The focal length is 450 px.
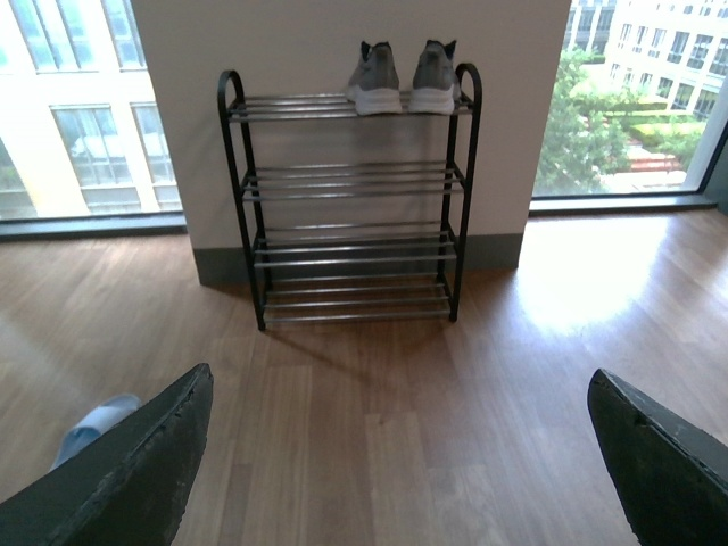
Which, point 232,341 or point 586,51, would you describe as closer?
point 232,341

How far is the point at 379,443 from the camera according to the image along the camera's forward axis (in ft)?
2.690

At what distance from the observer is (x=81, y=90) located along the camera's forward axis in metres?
1.344

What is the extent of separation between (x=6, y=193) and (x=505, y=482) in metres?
1.721

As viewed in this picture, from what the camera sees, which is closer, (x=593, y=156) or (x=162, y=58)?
(x=162, y=58)

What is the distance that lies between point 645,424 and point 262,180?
1097mm

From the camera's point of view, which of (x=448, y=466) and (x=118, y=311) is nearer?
(x=448, y=466)

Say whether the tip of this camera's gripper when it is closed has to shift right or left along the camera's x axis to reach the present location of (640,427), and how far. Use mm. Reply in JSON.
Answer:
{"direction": "right", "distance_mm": 43}

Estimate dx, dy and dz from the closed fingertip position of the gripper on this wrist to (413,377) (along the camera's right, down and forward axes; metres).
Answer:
(0.095, 0.184, 0.850)

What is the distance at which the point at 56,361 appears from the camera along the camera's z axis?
99.9cm

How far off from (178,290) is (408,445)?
773 mm

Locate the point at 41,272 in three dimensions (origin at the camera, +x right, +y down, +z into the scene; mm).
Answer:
(-954, -18, 1326)

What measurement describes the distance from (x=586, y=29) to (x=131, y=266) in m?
1.606

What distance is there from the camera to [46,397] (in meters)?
0.908

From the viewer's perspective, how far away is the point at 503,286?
1.241 meters

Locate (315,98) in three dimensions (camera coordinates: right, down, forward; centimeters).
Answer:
(-10.5, -39.0, 97.7)

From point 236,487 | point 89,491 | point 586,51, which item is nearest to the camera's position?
point 89,491

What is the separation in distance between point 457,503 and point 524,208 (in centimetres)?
79.1

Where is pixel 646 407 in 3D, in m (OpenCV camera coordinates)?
(0.052, 0.024, 0.083)

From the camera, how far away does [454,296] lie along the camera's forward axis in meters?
1.114

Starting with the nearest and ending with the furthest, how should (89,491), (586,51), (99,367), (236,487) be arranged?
(89,491)
(236,487)
(99,367)
(586,51)

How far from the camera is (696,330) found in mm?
1063

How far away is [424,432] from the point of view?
32.95 inches

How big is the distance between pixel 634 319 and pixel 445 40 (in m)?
0.793

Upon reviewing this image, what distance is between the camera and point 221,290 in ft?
4.049

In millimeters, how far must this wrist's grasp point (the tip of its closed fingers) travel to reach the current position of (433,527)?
705

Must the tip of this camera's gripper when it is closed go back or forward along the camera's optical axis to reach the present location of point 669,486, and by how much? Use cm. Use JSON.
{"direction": "back", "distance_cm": 2.4}
